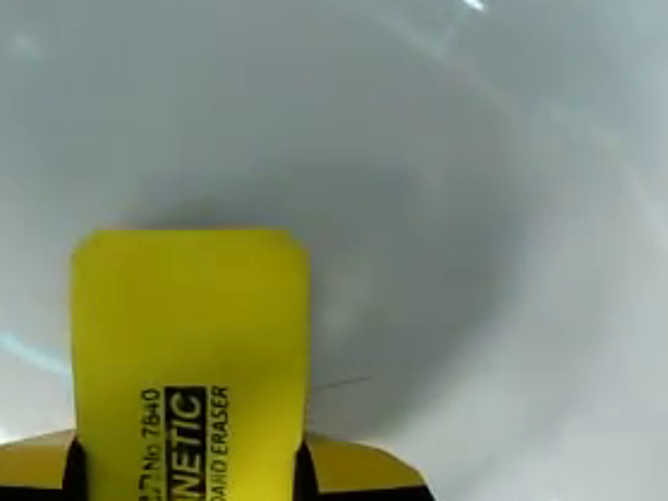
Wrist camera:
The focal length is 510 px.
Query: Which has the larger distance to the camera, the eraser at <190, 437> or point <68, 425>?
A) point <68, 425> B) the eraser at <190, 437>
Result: A)
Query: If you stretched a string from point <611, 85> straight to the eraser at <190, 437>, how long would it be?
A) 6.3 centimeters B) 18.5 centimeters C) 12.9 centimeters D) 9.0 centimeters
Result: B)
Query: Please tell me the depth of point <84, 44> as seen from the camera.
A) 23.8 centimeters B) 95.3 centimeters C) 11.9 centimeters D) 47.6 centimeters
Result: C)
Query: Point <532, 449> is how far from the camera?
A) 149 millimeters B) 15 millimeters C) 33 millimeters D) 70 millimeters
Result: A)
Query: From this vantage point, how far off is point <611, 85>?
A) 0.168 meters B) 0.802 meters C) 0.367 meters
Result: A)
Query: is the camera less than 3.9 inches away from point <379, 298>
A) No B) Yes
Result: A)
